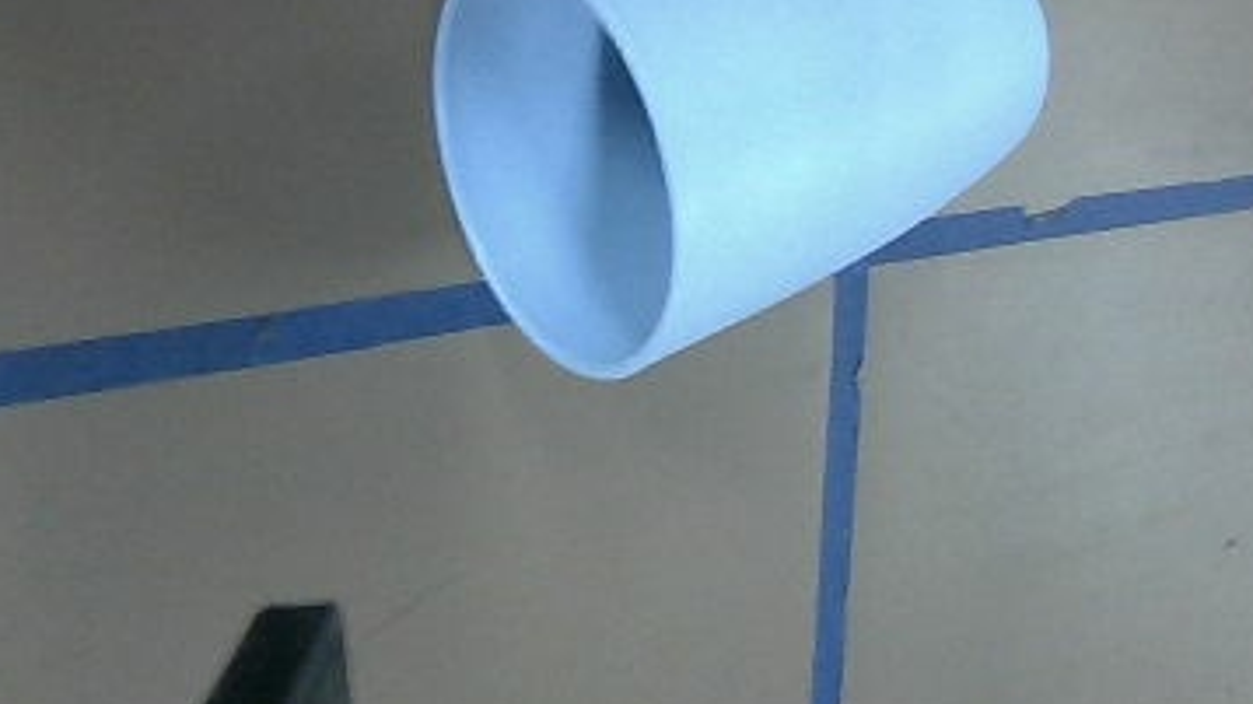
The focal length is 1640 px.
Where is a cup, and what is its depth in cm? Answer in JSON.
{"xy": [701, 110], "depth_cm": 26.7}
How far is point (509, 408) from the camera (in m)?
0.347
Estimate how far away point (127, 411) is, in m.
0.302
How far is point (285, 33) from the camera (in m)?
0.303
